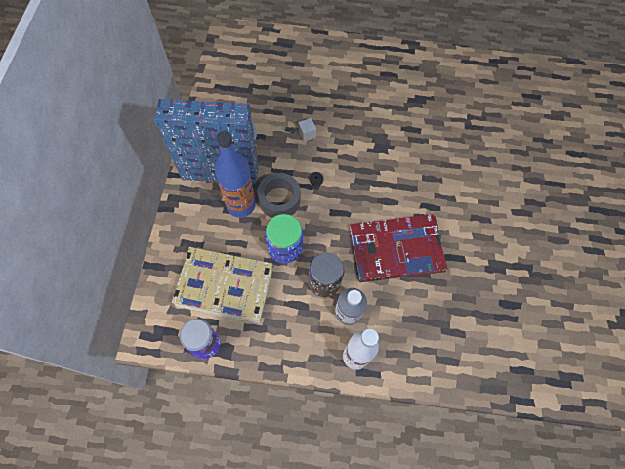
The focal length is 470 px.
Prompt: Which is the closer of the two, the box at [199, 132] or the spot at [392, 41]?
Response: The box at [199, 132]

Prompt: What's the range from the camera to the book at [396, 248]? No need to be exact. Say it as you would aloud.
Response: One hundred sixteen centimetres

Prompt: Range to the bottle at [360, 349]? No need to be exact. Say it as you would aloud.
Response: Ninety-one centimetres

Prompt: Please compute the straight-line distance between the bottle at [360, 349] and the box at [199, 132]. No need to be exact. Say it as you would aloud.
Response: Fifty-eight centimetres

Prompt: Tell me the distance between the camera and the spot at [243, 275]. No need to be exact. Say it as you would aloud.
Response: One hundred eleven centimetres

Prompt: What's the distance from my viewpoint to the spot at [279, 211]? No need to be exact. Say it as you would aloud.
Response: One hundred sixteen centimetres

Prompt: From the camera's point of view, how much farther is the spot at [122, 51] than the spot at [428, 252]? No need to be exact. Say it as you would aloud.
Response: Eighteen centimetres

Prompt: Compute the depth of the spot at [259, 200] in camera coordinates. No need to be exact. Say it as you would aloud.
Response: One hundred eighteen centimetres

